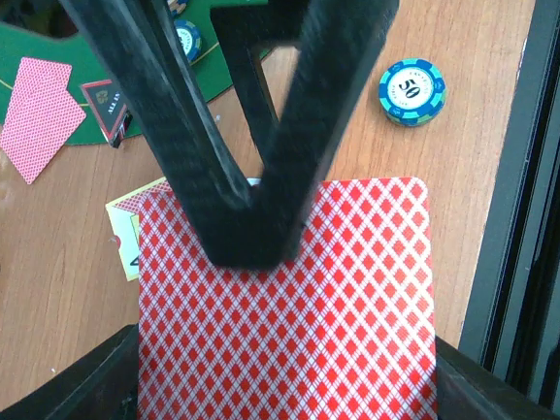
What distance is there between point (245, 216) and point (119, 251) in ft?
0.828

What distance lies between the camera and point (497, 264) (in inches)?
10.01

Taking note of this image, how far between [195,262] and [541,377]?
0.251 meters

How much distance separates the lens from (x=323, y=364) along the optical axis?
7.5cm

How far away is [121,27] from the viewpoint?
0.198ft

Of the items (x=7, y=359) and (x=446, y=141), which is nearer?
(x=446, y=141)

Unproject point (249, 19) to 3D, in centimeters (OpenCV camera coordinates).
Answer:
(-1.0, -6.5, 13.0)

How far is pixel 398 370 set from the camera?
7.3 cm

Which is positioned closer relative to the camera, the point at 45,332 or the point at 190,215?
the point at 190,215

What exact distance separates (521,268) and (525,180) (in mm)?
59

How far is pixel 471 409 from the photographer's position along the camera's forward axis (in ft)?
0.203

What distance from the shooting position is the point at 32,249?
342 millimetres

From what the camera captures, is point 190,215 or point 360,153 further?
point 360,153

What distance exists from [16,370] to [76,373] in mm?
360

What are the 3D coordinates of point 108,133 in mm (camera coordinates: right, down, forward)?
(-143, -64, 313)

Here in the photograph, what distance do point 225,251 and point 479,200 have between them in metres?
0.220

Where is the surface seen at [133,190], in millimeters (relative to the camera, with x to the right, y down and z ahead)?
(-123, -16, 317)

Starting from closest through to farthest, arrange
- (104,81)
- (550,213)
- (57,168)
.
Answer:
(550,213)
(104,81)
(57,168)

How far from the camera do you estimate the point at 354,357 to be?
76 mm

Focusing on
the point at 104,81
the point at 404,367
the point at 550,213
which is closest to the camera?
the point at 404,367

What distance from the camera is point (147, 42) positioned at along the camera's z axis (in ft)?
0.202

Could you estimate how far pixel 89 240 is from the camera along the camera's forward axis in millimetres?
325

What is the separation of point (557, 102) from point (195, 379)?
0.291 metres
